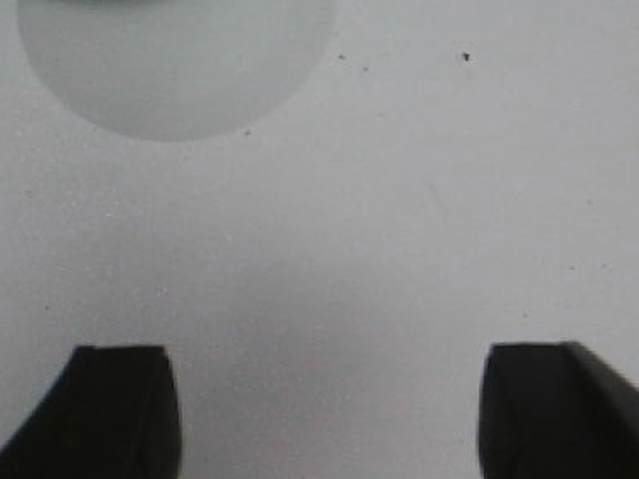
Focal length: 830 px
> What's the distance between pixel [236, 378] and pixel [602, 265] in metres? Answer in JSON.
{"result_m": 0.147}
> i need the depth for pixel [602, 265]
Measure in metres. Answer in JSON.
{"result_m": 0.326}
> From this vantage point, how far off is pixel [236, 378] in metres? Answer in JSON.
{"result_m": 0.311}
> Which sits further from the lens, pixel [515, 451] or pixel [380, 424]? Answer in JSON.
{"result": "pixel [380, 424]"}
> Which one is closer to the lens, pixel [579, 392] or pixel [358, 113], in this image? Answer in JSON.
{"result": "pixel [579, 392]"}
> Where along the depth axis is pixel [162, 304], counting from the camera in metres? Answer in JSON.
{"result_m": 0.317}
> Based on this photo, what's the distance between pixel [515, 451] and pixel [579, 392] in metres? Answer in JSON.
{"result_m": 0.011}
